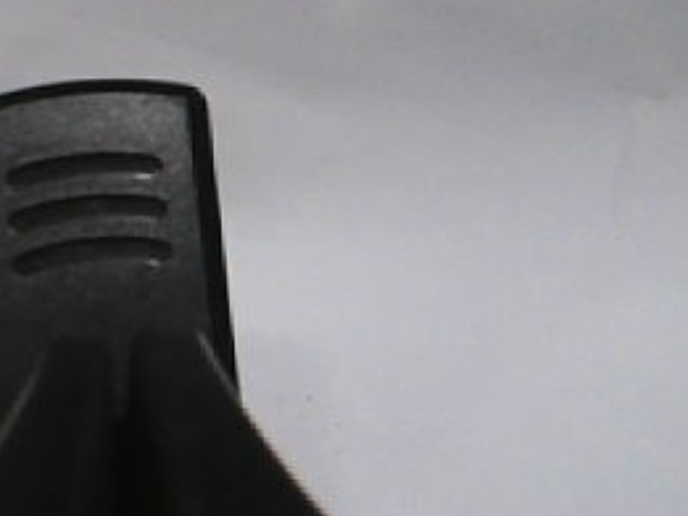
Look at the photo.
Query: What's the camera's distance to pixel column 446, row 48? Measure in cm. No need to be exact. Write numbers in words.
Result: Twenty-six centimetres.
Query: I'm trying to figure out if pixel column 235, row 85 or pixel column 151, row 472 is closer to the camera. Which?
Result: Pixel column 151, row 472.
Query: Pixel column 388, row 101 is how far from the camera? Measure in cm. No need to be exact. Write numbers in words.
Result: Twenty-five centimetres.
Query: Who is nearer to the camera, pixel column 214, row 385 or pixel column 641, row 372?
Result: Pixel column 214, row 385.
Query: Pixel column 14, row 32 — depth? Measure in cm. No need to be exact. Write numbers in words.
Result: Twenty-five centimetres.
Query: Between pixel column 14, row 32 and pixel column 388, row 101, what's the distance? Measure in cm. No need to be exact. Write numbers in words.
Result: Seven centimetres.
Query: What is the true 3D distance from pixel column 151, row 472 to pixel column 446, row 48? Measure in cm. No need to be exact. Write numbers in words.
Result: Eighteen centimetres.
